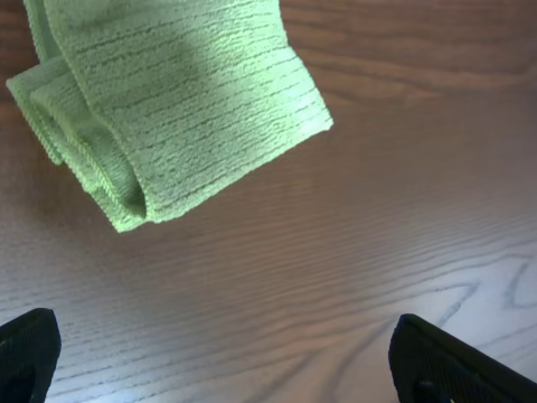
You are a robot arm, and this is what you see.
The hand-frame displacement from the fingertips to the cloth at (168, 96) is twenty-seven millimetres left, thirty-nine millimetres up and one hundred nineteen millimetres forward.
